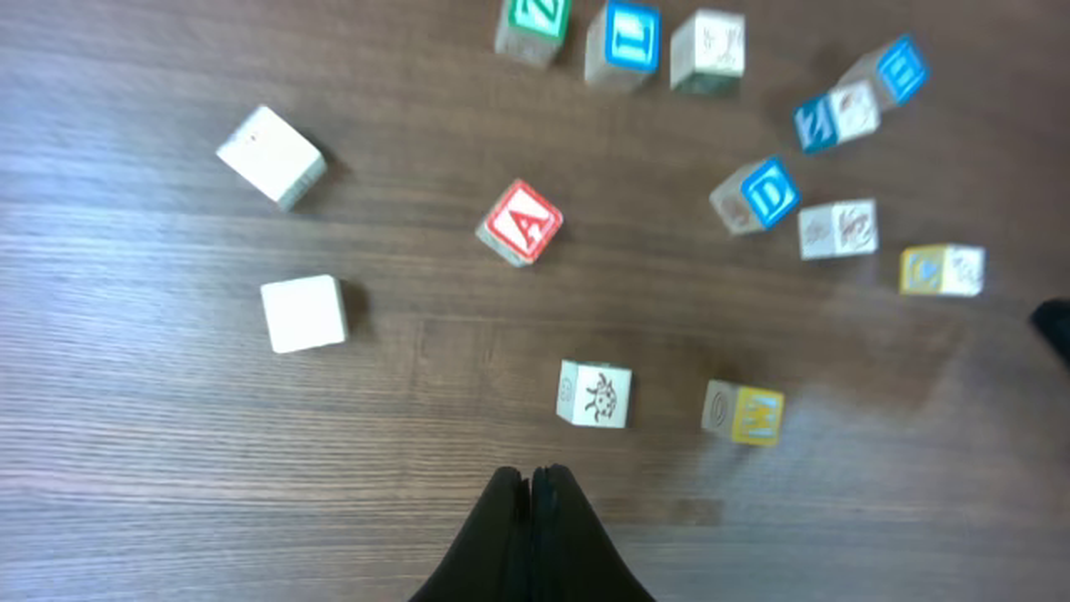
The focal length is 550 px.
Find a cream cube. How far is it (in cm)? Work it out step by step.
Location: (270, 153)
Edge pixels: (251, 183), (296, 131)
Size in the image = √((296 − 251)² + (183 − 131)²) = 69 px
Physical size ≈ 3.0 cm
Depth = focal length × physical size / size in the image = 550 × 3.0 / 69 = 23.9 cm
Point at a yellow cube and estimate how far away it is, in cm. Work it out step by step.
Location: (744, 408)
Edge pixels: (704, 407), (781, 422)
Size in the image = √((781 − 704)² + (422 − 407)²) = 78 px
Physical size ≈ 4.2 cm
Depth = focal length × physical size / size in the image = 550 × 4.2 / 78 = 29.6 cm
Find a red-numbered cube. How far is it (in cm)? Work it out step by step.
Location: (519, 228)
Edge pixels: (494, 204), (545, 245)
Size in the image = √((545 − 494)² + (245 − 204)²) = 65 px
Physical size ≈ 3.2 cm
Depth = focal length × physical size / size in the image = 550 × 3.2 / 65 = 27.1 cm
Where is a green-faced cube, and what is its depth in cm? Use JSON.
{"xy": [532, 24], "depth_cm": 26.9}
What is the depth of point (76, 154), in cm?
24.5
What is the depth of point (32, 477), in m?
0.240
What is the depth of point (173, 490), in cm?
25.4
